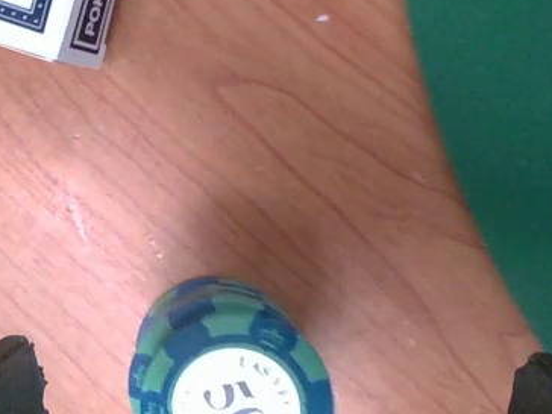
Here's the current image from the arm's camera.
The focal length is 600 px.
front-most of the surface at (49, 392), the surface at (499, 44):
The surface at (499, 44)
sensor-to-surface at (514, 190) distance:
14.3cm
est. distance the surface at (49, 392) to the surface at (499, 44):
14.3cm
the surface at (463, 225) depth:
14.7cm
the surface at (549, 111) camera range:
13.9cm
